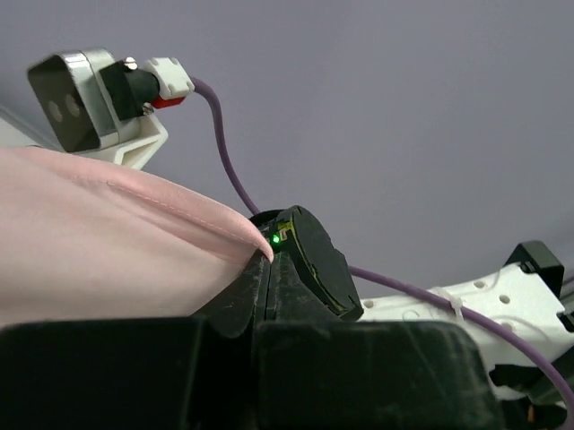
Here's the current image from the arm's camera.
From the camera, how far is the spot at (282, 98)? Roughly 20.7 in
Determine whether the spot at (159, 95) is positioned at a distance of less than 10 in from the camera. Yep
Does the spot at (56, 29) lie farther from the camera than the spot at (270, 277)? Yep
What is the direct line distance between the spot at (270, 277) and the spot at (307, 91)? Roughly 17.8 in
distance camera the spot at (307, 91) Roughly 20.3 in
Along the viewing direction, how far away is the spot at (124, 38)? Roughly 20.6 in
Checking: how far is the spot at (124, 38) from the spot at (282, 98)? Roughly 10.0 in
